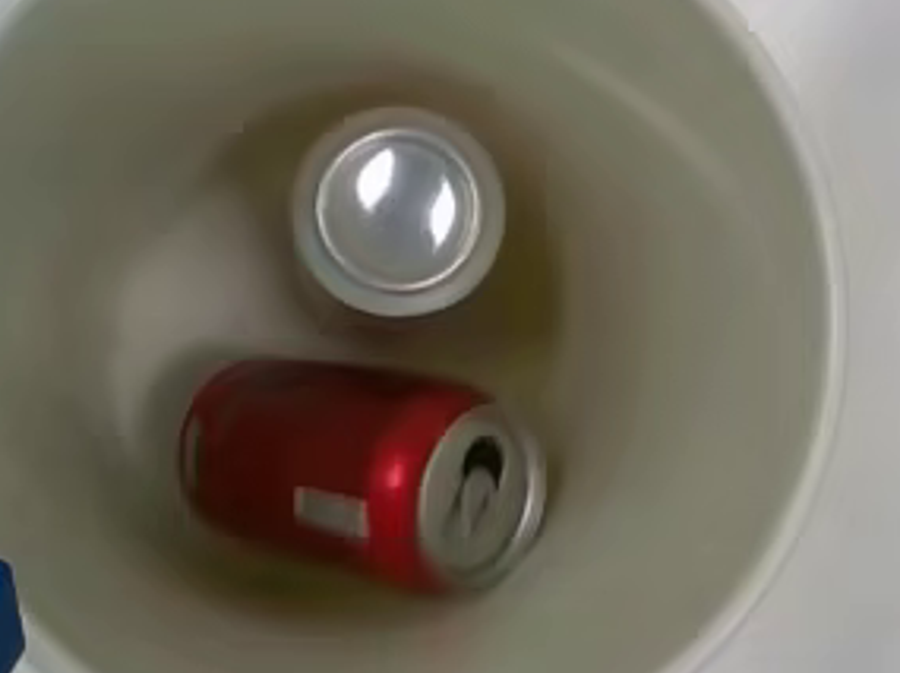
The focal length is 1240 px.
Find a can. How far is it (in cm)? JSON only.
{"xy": [418, 481], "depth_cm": 33.0}
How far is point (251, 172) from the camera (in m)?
0.406
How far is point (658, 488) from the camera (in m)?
0.342
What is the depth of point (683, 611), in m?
0.284
